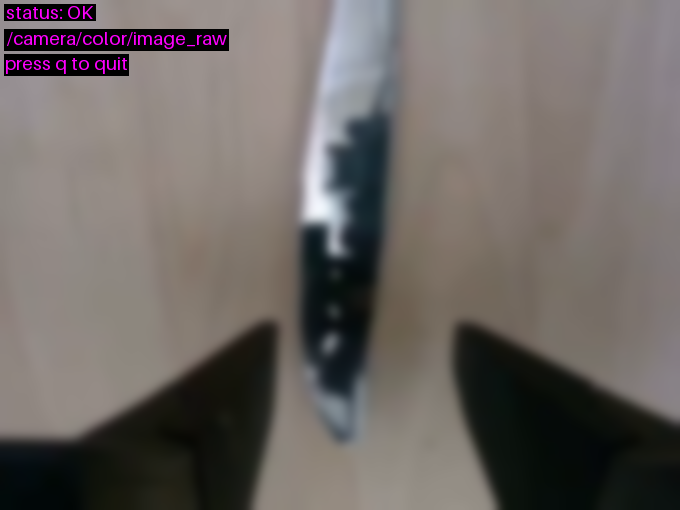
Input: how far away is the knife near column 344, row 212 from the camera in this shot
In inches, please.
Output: 4.5 inches
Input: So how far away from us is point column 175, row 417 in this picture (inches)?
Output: 2.4 inches
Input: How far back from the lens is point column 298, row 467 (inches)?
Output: 5.0 inches
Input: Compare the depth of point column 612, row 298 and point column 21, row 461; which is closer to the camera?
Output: point column 21, row 461
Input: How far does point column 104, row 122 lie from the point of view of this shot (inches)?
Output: 4.6 inches
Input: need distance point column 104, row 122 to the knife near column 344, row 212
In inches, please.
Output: 2.6 inches
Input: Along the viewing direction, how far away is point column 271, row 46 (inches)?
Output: 4.4 inches
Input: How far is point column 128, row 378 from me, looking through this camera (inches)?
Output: 5.1 inches
